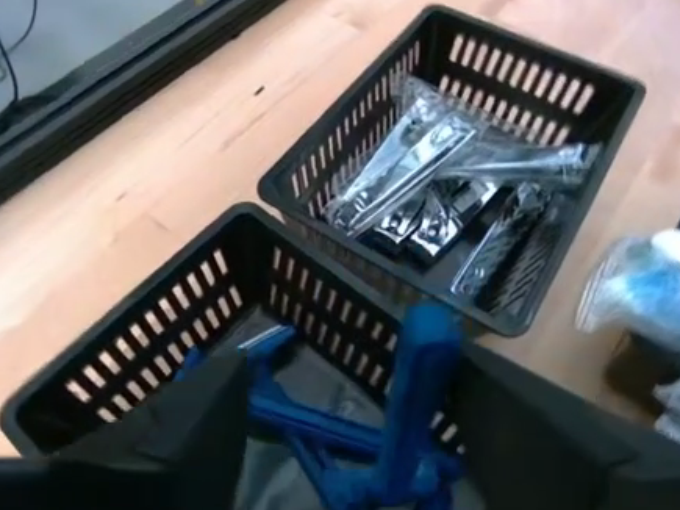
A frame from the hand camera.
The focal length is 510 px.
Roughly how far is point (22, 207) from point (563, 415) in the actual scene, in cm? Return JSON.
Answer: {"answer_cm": 27.1}
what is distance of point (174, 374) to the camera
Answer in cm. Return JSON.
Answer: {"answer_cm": 20.0}
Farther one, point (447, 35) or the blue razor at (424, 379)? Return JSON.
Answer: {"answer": "point (447, 35)"}
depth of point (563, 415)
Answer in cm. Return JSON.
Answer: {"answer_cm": 7.2}
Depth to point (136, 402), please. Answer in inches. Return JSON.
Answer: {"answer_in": 7.4}
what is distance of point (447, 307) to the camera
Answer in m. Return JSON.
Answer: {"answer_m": 0.179}
